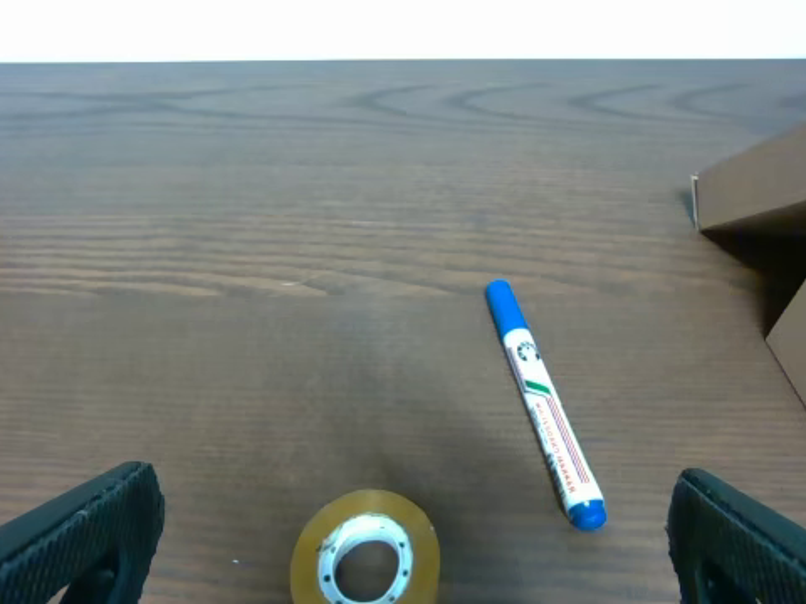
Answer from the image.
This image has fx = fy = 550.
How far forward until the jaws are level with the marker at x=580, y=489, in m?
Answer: 0.098
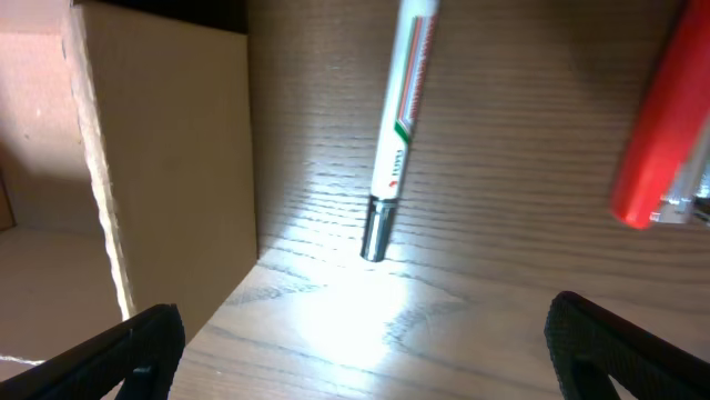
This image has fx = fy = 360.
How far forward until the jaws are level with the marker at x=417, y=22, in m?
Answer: 0.105
